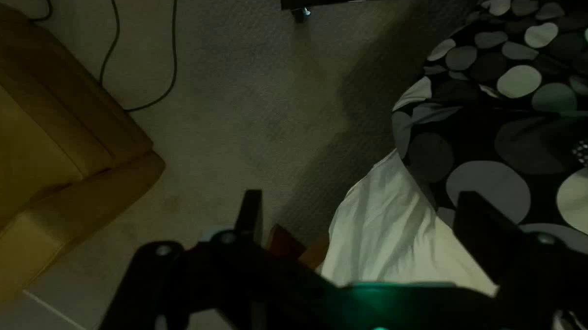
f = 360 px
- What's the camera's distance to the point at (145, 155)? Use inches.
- About 46.4 inches
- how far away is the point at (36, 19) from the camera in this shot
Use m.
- About 1.064 meters
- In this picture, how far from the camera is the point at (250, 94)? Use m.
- About 1.082 meters
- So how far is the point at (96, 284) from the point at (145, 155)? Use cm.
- About 62.0 centimeters
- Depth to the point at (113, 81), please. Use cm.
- About 112.0 centimeters
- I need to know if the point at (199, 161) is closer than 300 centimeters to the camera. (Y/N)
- Y
